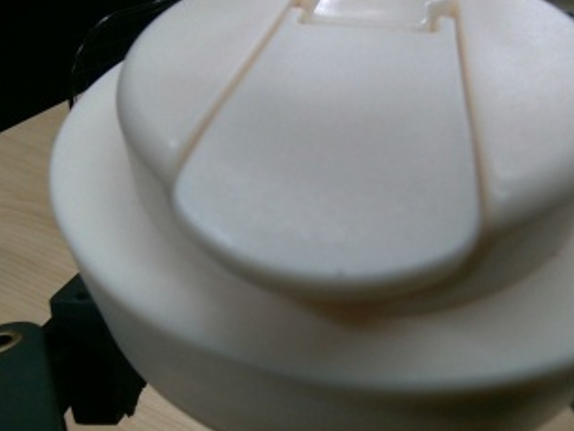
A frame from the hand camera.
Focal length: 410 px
Q: Which of these is closer to the viewer: the point at column 29, row 181 or the point at column 17, row 311?
A: point at column 17, row 311
Q: Going by depth from the camera, is the point at column 4, row 217 the nearer one relative to the point at column 31, row 132? Yes or no?
A: yes
Q: Which sits in front relative to the camera, the point at column 110, row 352 or the point at column 19, row 145?
A: point at column 110, row 352
Q: What depth would a depth sensor at the camera report for the point at column 23, row 136, in inches? Just the number.
A: 19.9
Q: What is the distance between the point at column 110, row 352 and the point at column 23, row 136, measured point to point, in inches? Just the number.
A: 20.7
